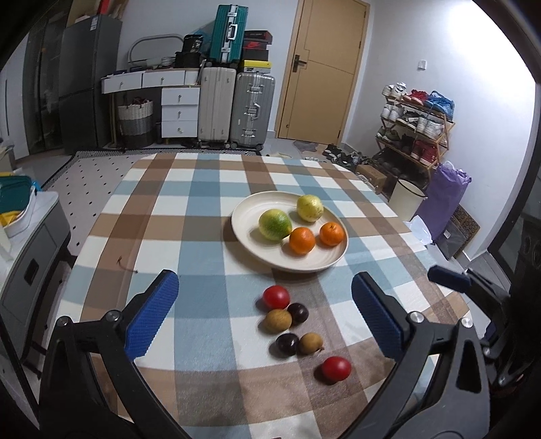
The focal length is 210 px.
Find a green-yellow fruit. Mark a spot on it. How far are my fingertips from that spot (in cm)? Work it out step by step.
Where the fingertips would meet: pixel (264, 265), depth: about 13.1 cm
Green-yellow fruit: pixel (274, 224), depth: about 30.7 cm
Forward = object depth - fingertip depth = 30.7 - 13.1 = 17.6 cm
Right of the fingertips: about 1.4 cm
Down from the fingertips: about -1.5 cm
Distance = sqrt(forward^2 + right^2 + down^2) = sqrt(17.6^2 + 1.4^2 + (-1.5)^2) = 17.7 cm
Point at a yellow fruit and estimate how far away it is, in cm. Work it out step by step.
Pixel: (310, 208)
Edges: (303, 195), (315, 221)
Size in pixels = sqrt((315 - 303)^2 + (221 - 195)^2) = 29 px
True size: about 5.2 cm
Depth = focal length * true size / size in pixels = 210 * 5.2 / 29 = 37.7 cm
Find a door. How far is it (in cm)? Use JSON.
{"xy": [322, 67], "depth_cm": 198.3}
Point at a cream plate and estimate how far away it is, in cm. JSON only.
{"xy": [250, 209], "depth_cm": 37.8}
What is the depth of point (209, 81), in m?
1.49
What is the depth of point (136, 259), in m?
0.25
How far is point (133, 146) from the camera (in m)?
1.63
